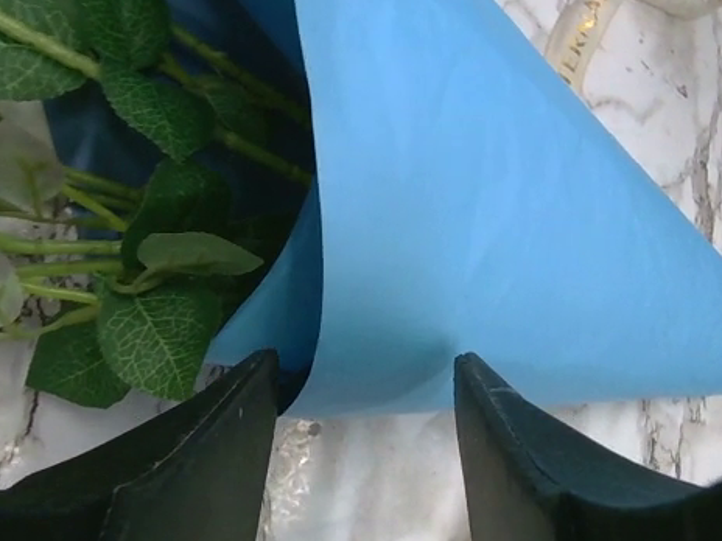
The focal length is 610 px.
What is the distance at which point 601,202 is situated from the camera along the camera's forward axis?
0.186 metres

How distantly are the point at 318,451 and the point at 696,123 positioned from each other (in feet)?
0.913

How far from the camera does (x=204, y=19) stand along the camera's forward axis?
222mm

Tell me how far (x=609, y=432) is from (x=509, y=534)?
234mm

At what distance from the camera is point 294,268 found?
149 millimetres

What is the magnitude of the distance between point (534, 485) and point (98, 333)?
12.9 cm

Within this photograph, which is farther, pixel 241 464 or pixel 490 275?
pixel 490 275

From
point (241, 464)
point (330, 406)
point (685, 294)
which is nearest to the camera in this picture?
point (241, 464)

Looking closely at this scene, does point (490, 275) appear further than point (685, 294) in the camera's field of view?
No

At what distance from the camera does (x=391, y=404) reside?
0.162m

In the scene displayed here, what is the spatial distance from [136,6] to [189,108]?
0.038 metres

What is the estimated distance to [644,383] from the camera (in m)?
0.240

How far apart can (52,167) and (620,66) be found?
10.86 inches

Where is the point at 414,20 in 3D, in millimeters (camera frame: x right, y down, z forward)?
(12, -54, 133)

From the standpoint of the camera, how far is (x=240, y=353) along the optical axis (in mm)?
158

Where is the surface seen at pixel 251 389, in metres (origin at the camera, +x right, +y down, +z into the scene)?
(-0.022, 0.024, 0.122)

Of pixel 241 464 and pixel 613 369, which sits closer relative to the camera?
pixel 241 464

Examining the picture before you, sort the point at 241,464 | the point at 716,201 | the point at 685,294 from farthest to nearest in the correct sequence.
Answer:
the point at 716,201
the point at 685,294
the point at 241,464

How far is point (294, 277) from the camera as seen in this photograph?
0.149m

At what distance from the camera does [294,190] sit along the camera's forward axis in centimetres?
23.0

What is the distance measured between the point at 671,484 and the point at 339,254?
7.3 cm

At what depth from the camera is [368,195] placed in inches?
4.91

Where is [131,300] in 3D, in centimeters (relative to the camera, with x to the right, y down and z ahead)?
(-6.1, 0.8, 16.4)
